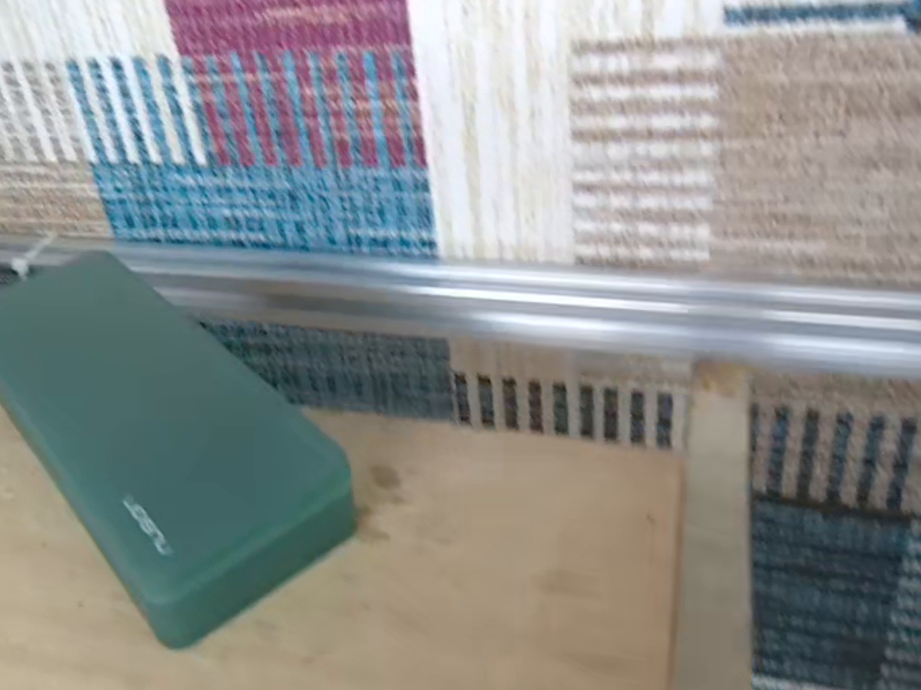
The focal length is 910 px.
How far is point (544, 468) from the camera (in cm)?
29.5
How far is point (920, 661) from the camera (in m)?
0.54
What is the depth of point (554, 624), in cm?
24.6
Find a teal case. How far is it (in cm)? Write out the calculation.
Position in the image: (201, 480)
Edge pixels: (60, 486), (241, 365)
Span in the image = √((241 - 60)² + (486 - 365)²) = 218 px
True span ≈ 7.0 cm
Depth = focal length × true span / span in the image = 910 × 7.0 / 218 = 29.2 cm
